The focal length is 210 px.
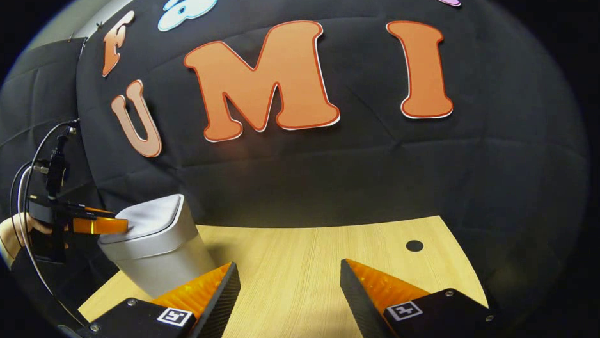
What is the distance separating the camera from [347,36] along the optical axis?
40.6 cm

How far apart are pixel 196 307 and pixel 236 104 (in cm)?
53.7

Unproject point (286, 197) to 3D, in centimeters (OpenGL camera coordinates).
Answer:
(-4.2, -10.1, -64.6)

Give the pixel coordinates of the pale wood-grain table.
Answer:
(307,260)

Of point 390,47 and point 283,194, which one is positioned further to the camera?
point 283,194

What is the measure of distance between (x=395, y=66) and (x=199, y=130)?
1.930 feet

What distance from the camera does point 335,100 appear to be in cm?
49.0

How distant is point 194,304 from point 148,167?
791mm

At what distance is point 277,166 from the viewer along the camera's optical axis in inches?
23.42

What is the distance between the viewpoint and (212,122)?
0.549m

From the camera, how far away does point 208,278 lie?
0.357ft

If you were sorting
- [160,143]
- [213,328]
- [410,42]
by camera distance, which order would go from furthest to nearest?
1. [160,143]
2. [410,42]
3. [213,328]

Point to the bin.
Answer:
[157, 251]

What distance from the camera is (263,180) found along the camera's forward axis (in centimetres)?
62.4

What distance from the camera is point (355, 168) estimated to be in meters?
0.571

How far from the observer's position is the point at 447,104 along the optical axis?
441 mm

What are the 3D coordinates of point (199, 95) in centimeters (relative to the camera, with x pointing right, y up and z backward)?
(-28.8, 24.9, -52.1)

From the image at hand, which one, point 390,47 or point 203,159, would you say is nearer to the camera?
point 390,47
